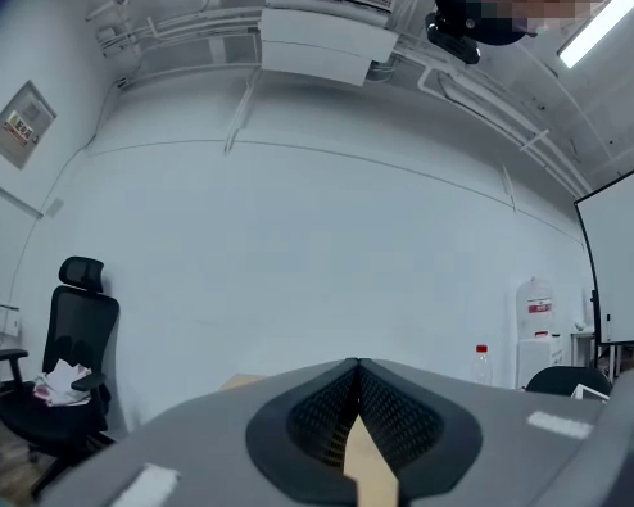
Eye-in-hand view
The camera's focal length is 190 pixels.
- What's the distance to point <425, 340> from the camera position? Answer in metres.
= 0.901
- Which one is closer up, point <231, 279> or point <334, 159>?
= point <231, 279>
- I'm trying to figure out if point <425, 263> or point <321, 330> is closer to the camera. Which?
= point <321, 330>
- Could you estimate how far point <359, 289> is from the camera? Answer in metres.
= 0.965
- Can you tell how far point <438, 345> is from the camera? Answer in metres.
= 0.894
- Report the point-to-point distance between point <425, 340> and point <231, 279>. Answer in metres.
= 1.081
- If you stretched a string from point <359, 289> straight to point <334, 159>, how long would it be? Answer in metres.
= 0.845
